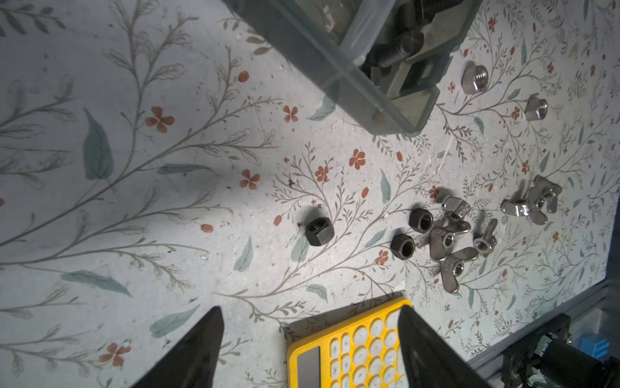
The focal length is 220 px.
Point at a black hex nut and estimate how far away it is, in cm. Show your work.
Location: (319, 229)
Endpoints: (307, 238), (332, 225)
Size in the image = √((332 − 307)² + (238 − 225)²) = 28 px
Real size ≈ 2.1 cm
Distance = focal length × real size / size in the image = 220 × 2.1 / 28 = 16.5 cm
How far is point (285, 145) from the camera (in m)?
0.164
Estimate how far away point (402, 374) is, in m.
0.237
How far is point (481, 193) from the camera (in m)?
0.269
